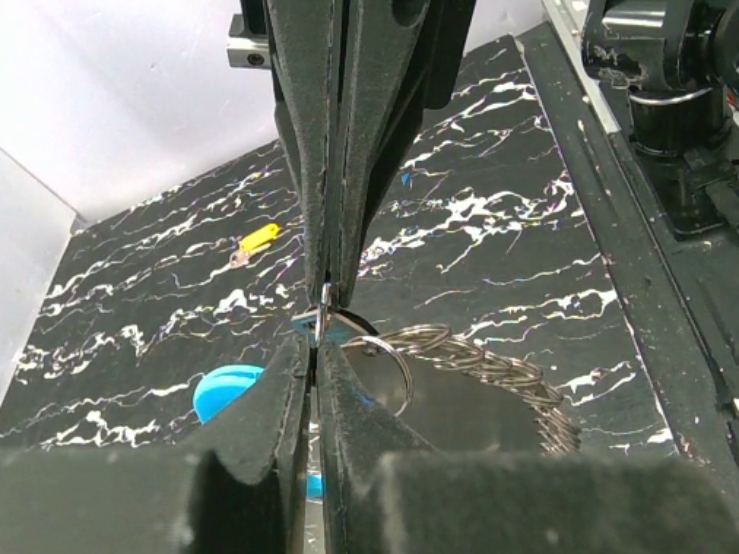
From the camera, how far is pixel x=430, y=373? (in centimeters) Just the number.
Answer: 15.6
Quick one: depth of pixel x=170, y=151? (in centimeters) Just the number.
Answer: 80.1
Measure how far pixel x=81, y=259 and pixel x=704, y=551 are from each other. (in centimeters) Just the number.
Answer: 89.8
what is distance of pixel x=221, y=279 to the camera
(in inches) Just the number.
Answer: 24.8
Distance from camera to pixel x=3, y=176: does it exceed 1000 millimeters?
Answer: No.
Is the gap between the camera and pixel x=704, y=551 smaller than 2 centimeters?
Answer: No.
